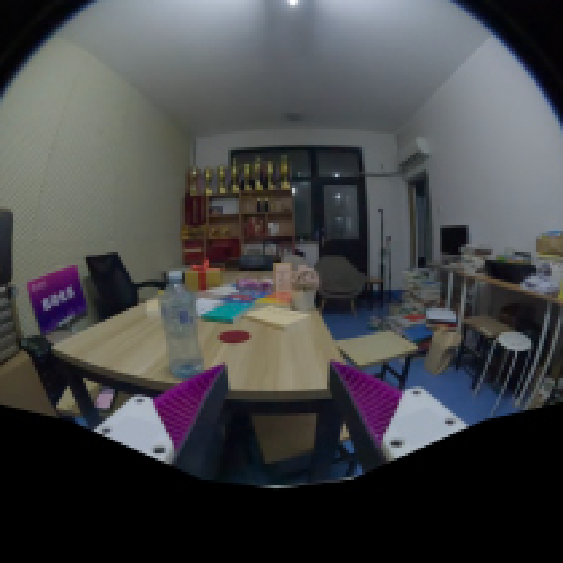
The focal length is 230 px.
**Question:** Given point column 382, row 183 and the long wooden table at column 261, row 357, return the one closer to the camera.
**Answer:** Going with the long wooden table at column 261, row 357.

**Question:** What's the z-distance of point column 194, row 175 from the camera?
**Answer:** I'd say 3.58m.

